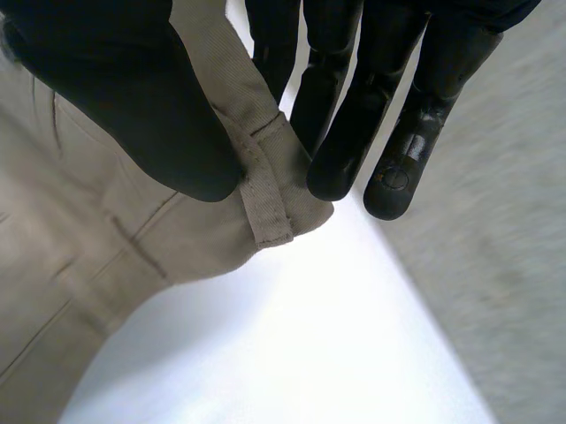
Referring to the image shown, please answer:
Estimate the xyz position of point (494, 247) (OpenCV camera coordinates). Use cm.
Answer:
(37.5, 6.8, 60.3)

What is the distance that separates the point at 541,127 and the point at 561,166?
0.222 feet

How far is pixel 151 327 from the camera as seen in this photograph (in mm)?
308

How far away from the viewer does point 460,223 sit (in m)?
0.63

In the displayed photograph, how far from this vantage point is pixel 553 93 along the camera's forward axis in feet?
1.75

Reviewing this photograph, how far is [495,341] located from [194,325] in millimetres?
569

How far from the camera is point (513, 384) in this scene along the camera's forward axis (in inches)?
24.10

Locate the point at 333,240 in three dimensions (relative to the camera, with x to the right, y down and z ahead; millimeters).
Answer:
(86, 51, 560)

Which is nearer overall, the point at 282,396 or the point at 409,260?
the point at 282,396

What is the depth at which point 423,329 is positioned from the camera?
62.3 cm

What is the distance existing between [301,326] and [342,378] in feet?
0.27

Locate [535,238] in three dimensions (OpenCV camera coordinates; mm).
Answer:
(422, 49, 569)

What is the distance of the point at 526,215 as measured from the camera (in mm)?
572

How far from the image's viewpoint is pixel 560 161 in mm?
539

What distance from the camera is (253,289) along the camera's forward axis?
38.3 cm

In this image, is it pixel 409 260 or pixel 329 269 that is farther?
pixel 409 260

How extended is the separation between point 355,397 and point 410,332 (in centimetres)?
22.3

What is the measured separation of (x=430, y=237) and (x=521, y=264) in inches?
5.93

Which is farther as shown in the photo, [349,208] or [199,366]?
[349,208]

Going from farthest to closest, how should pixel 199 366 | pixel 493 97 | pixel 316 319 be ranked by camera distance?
pixel 493 97, pixel 316 319, pixel 199 366

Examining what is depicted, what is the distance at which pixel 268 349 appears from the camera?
348mm

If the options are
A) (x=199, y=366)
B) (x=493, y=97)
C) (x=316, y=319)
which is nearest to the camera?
(x=199, y=366)

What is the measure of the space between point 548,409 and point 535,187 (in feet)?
1.24
